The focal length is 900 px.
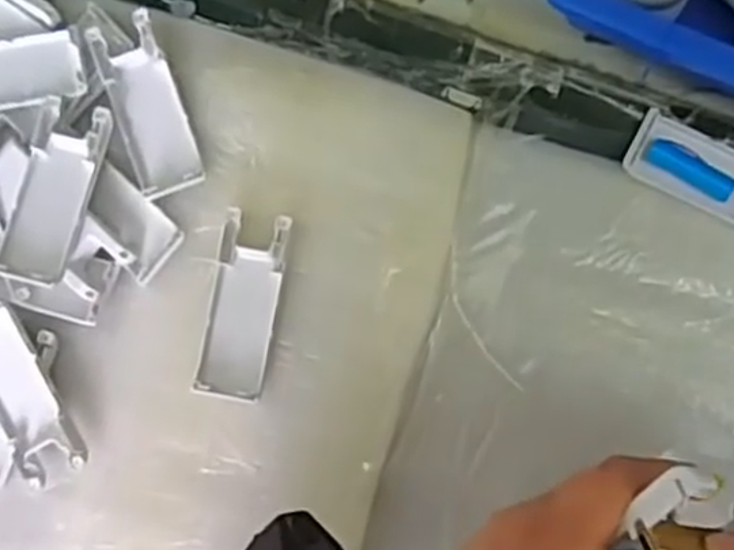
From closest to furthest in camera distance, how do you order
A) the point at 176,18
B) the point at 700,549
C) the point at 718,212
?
the point at 700,549 → the point at 718,212 → the point at 176,18

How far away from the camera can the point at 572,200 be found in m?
0.503

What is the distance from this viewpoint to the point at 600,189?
499 millimetres

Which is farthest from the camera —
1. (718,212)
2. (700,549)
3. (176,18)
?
(176,18)

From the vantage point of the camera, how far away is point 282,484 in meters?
0.504

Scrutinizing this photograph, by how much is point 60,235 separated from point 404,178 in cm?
19.3

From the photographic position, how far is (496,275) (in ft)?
1.672

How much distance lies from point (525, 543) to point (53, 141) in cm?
36.8

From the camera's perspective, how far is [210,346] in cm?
51.4

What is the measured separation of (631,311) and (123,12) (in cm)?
34.3

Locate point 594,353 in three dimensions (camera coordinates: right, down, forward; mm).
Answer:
(129, 44, 501)

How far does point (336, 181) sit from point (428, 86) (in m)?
0.077

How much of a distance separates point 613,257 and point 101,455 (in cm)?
30.9

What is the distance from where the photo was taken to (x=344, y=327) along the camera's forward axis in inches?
19.95

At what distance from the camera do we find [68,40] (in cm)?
52.9

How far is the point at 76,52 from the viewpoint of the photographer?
1.731 ft

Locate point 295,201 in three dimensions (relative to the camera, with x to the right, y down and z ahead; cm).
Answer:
(-3.9, -4.2, 51.8)

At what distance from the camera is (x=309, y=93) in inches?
20.77

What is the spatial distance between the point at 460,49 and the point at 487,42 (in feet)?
0.054

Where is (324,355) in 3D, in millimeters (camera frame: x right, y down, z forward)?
(-23, 45, 507)

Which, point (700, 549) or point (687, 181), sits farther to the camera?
point (687, 181)

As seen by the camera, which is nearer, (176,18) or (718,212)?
(718,212)

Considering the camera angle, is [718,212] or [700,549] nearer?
[700,549]
